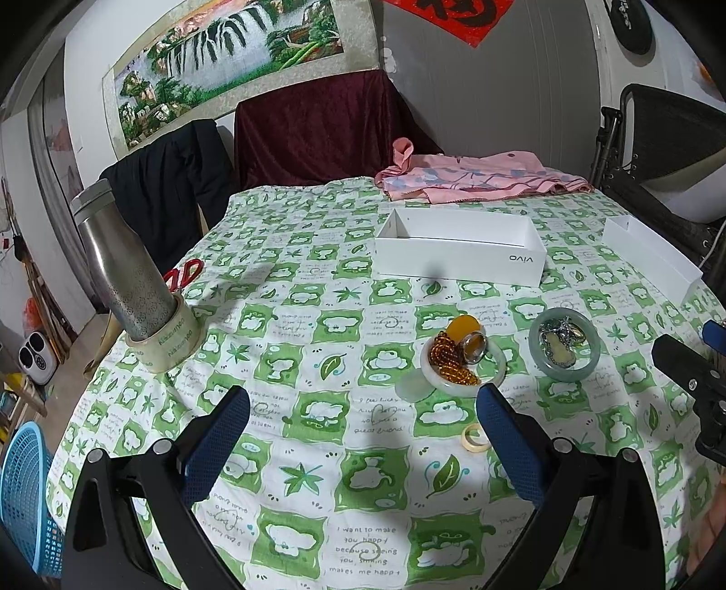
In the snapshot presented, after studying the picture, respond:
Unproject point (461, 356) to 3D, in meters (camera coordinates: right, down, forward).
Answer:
(0.074, 0.036, 0.203)

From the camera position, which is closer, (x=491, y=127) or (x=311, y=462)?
(x=311, y=462)

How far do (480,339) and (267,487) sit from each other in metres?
0.192

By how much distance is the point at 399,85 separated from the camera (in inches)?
25.37

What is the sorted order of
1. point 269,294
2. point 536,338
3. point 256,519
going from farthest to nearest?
point 269,294 > point 536,338 > point 256,519

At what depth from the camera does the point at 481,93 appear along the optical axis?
2.016 feet

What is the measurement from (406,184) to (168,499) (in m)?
0.594

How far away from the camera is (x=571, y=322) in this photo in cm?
20.0

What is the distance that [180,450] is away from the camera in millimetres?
62

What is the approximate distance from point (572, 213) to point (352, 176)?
1.691 feet

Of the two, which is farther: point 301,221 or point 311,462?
point 301,221

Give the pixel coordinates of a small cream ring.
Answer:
(474, 436)

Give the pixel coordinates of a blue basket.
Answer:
(22,494)

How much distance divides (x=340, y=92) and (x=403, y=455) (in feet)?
2.336

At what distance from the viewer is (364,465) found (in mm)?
158

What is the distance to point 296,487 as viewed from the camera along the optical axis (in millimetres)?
150

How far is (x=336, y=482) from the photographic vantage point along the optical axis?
0.151m

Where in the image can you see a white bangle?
(492, 358)

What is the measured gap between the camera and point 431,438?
0.545 feet

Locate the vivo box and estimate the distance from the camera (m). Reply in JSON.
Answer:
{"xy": [458, 253], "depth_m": 0.274}

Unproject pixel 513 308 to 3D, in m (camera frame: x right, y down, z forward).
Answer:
(0.147, -0.001, 0.247)

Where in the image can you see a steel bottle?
(120,268)

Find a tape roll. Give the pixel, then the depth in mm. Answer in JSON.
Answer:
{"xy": [169, 342], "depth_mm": 240}
